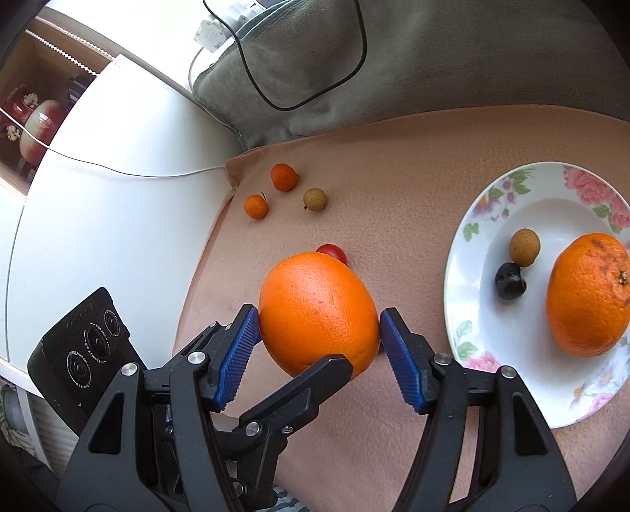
Tell me: pixel (132, 287) or pixel (514, 199), which is nearer the camera? Answer: pixel (514, 199)
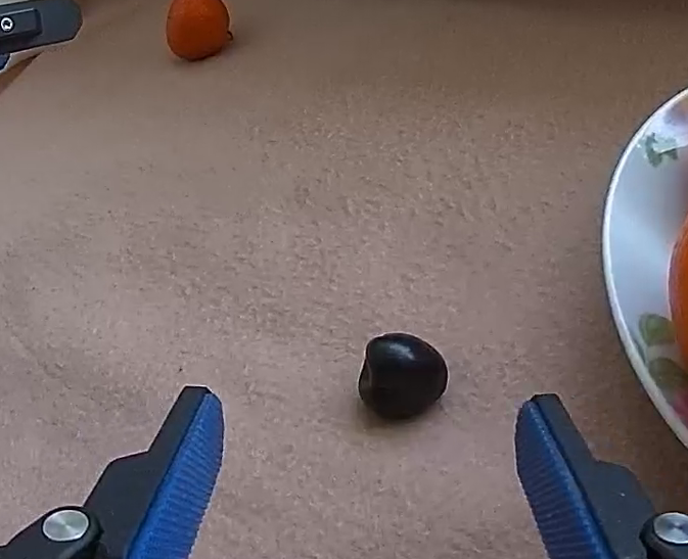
Tell me: pixel (65, 458) or pixel (671, 417), which is nearer the camera? Answer: pixel (671, 417)
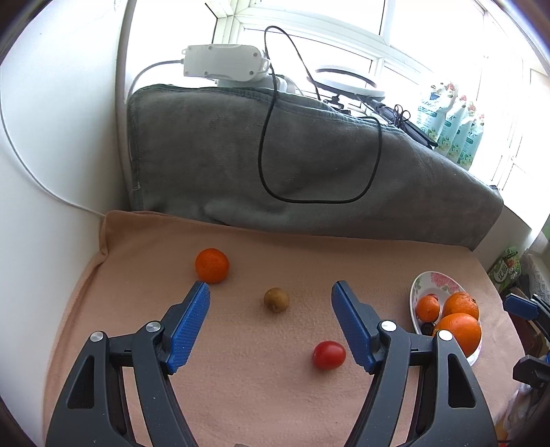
Tell me: pixel (242, 344) or pixel (253, 212), which is nearer the camera? Answer: pixel (242, 344)
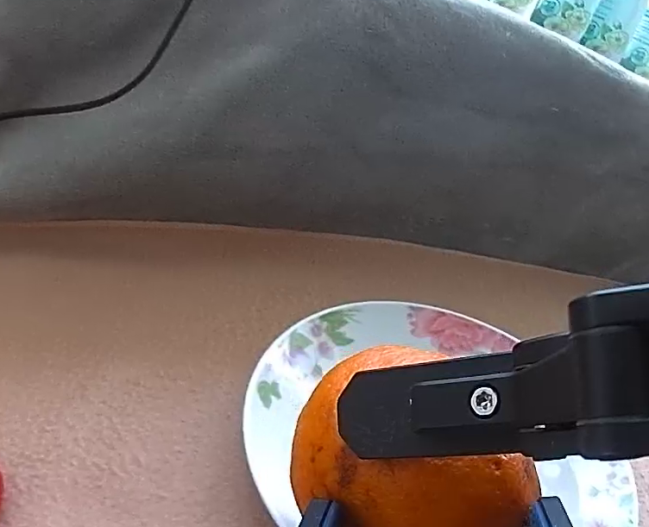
Tell me: pixel (70, 197) or pixel (638, 3), which is nearer the camera? Answer: pixel (70, 197)
